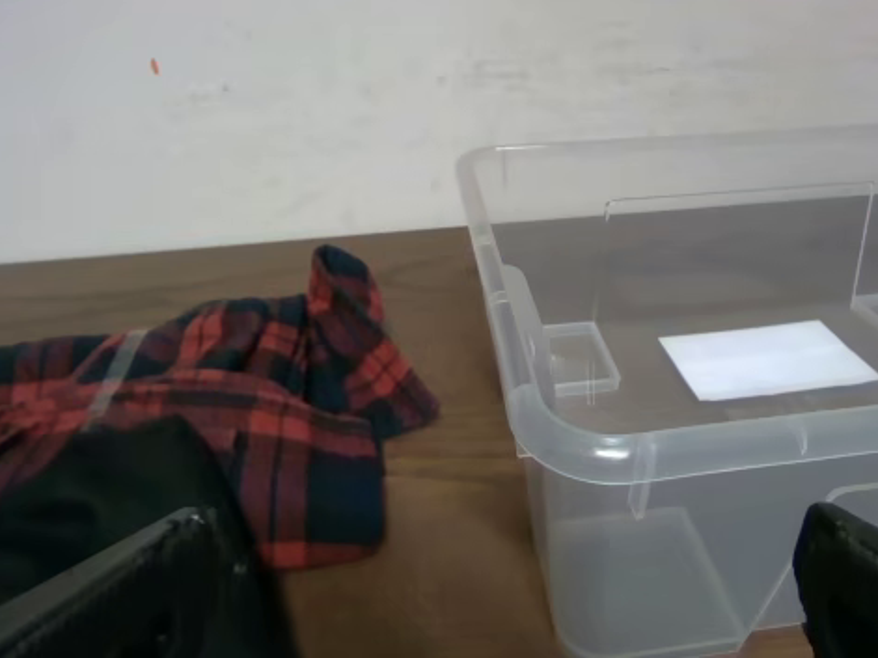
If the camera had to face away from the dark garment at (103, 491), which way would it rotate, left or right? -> Right
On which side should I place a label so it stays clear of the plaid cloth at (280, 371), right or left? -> Right
